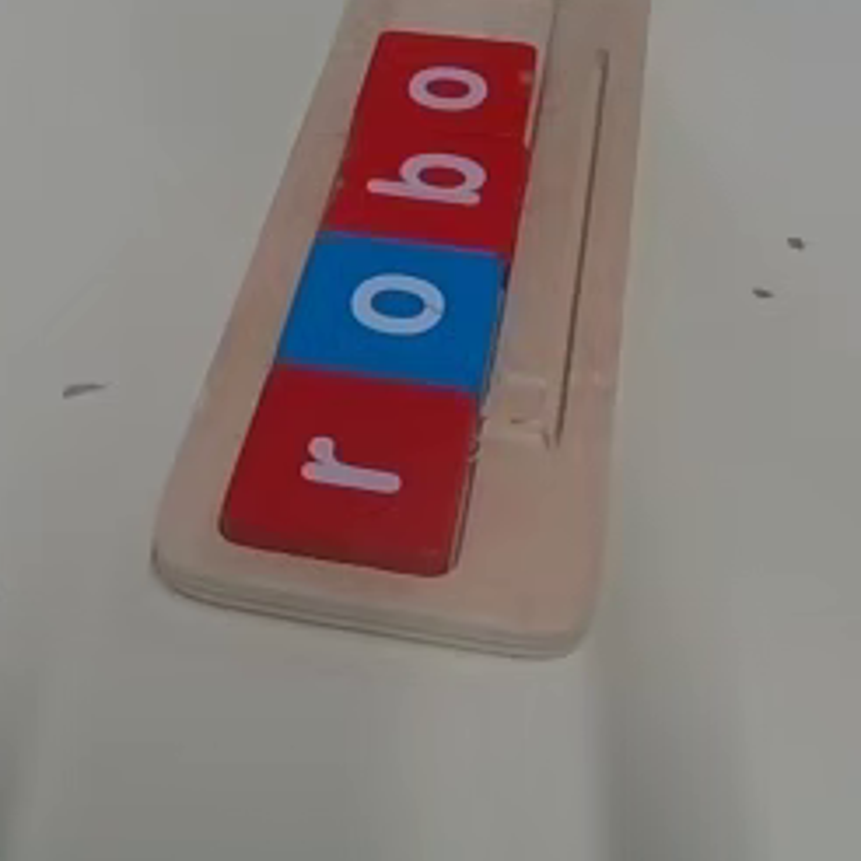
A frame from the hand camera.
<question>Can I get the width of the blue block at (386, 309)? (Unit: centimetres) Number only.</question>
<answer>2.8</answer>
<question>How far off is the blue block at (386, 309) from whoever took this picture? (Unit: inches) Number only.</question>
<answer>7.6</answer>
